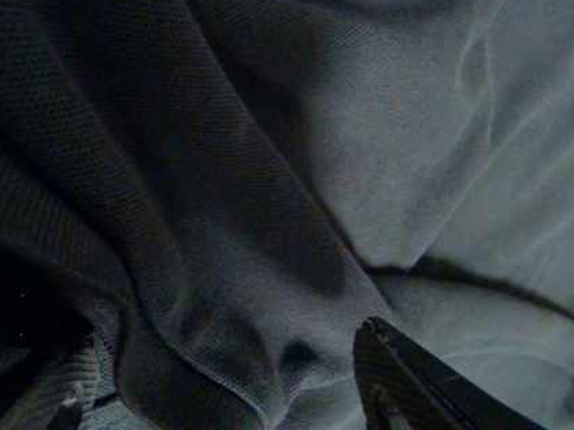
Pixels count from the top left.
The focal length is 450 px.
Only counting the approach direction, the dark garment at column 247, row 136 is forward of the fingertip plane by 27 mm.
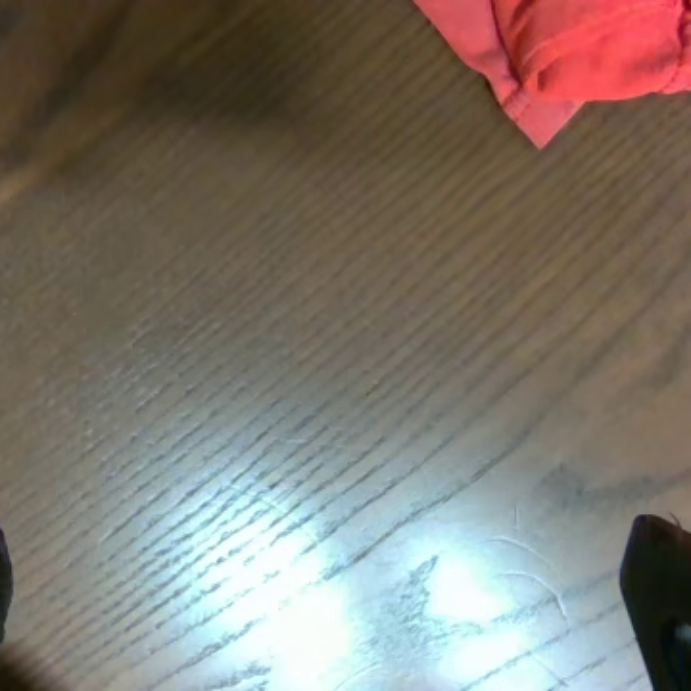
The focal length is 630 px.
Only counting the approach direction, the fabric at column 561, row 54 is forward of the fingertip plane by 132 mm.
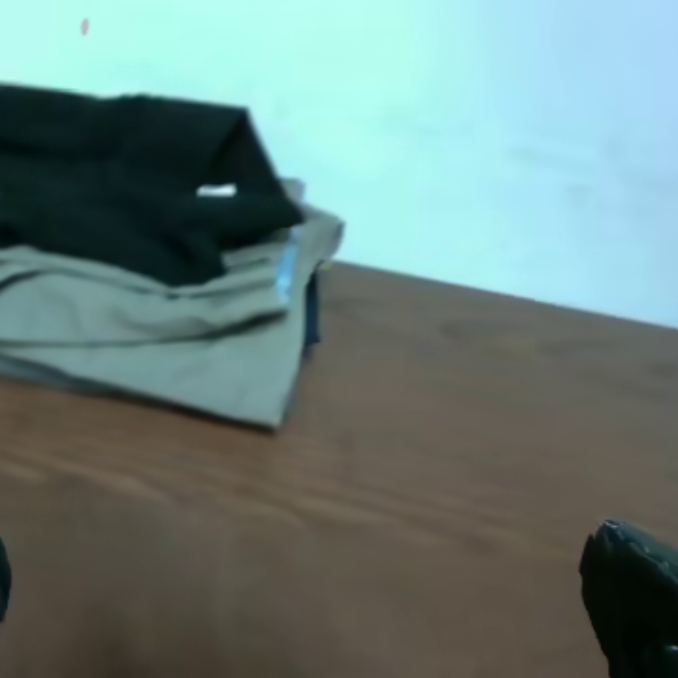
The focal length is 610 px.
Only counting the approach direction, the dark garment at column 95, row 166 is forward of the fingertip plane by 381 mm.
